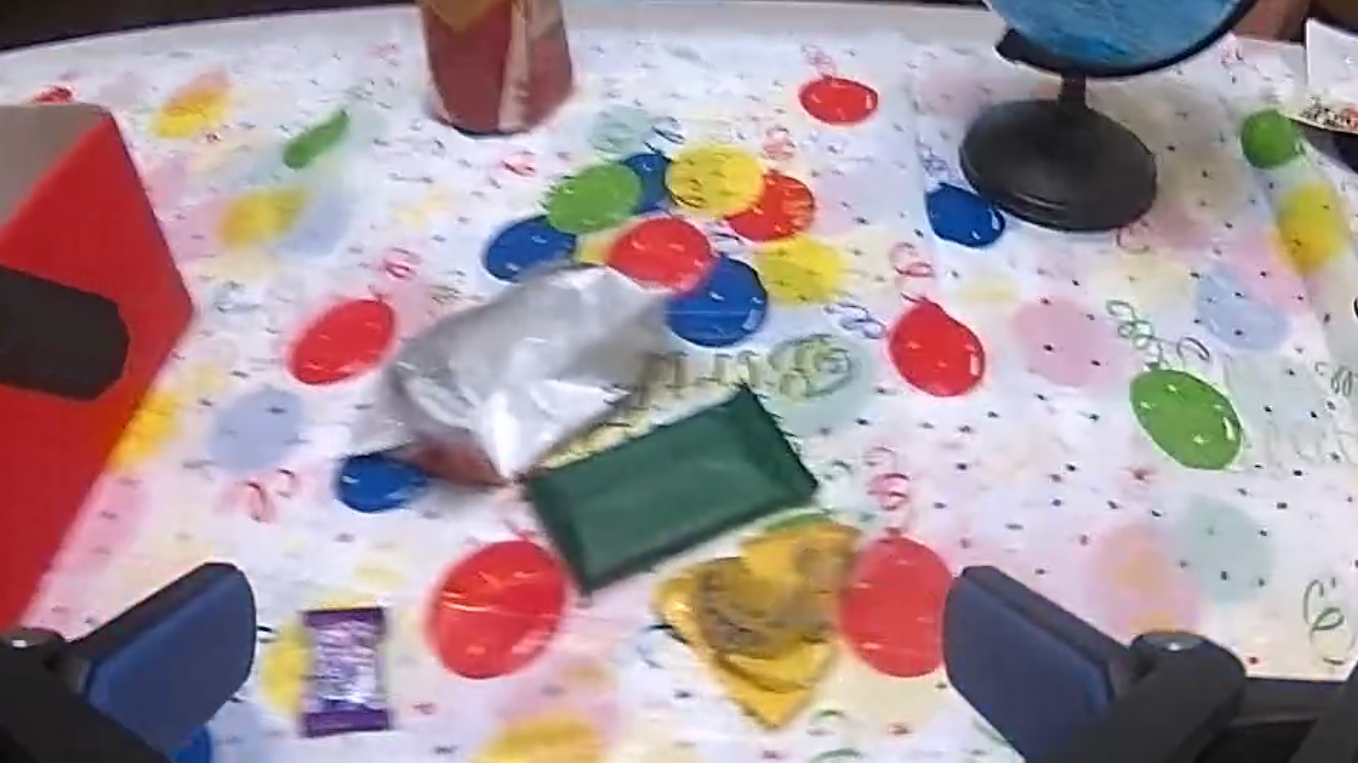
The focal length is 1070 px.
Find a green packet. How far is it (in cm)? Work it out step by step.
Position in the image: (671, 492)
Edges: (549, 538), (789, 440)
Size in pixels = sqrt((789 - 549)^2 + (538 - 440)^2) = 259 px
Physical size: about 8.6 cm
Distance from the camera = focal length * physical size / size in pixels = 1070 * 8.6 / 259 = 35.5 cm
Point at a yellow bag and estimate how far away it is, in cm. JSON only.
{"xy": [756, 613], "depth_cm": 29.4}
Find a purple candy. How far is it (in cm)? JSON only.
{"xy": [345, 670], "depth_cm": 30.6}
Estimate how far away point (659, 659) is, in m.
0.306
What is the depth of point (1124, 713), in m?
0.073
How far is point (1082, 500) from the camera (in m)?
0.328
